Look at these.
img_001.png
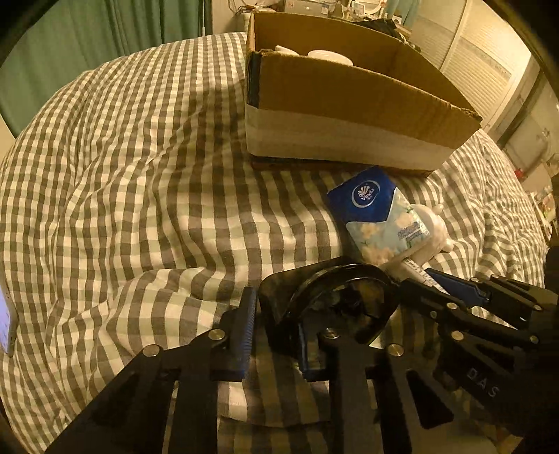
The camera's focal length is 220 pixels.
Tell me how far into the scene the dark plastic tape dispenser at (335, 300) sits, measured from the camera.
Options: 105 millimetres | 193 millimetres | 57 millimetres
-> 105 millimetres
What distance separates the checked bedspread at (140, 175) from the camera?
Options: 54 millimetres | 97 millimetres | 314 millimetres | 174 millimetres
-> 174 millimetres
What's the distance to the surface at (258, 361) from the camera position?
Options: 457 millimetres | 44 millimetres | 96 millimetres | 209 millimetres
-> 96 millimetres
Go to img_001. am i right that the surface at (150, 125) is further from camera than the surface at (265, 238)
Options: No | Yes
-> Yes
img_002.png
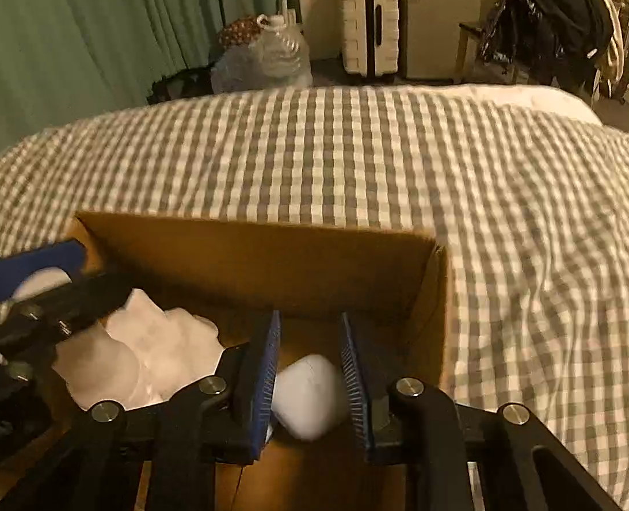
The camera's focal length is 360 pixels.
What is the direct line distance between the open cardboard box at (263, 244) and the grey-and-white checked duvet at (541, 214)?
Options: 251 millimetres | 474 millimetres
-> 251 millimetres
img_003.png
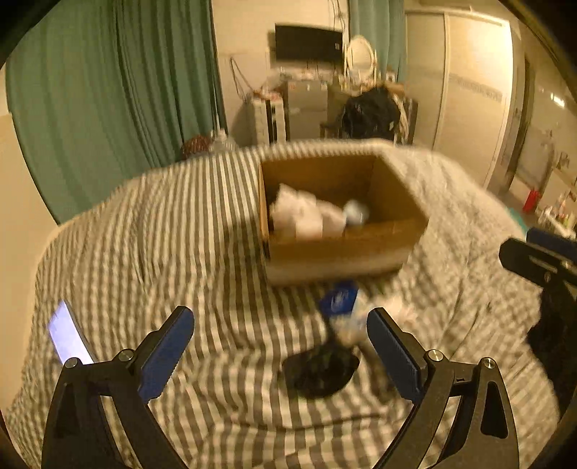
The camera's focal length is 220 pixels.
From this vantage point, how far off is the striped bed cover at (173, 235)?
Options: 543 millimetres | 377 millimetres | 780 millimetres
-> 377 millimetres
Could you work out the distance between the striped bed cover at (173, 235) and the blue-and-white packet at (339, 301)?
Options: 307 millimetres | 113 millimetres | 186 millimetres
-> 307 millimetres
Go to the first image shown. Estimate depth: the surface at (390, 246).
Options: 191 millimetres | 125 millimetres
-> 125 millimetres
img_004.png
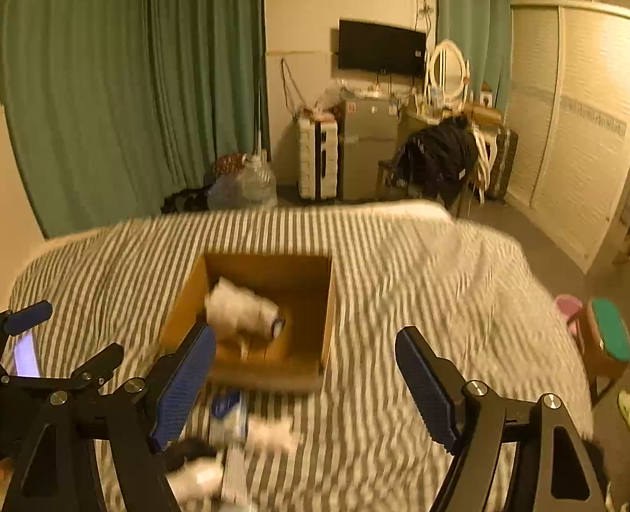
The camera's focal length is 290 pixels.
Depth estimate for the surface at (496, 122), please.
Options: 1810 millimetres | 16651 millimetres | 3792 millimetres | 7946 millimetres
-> 1810 millimetres
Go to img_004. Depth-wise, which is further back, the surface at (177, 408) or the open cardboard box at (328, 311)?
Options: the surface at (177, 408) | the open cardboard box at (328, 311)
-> the open cardboard box at (328, 311)
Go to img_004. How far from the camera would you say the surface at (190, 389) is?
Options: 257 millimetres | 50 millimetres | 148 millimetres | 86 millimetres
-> 86 millimetres
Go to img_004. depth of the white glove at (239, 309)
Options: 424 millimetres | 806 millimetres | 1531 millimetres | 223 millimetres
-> 424 millimetres
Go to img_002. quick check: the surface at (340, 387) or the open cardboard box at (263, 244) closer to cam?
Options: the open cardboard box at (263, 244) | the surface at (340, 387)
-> the open cardboard box at (263, 244)
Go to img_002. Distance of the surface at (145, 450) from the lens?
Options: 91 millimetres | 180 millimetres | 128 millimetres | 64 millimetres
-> 64 millimetres
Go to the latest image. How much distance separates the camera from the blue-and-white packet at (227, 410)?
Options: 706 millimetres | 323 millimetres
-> 323 millimetres
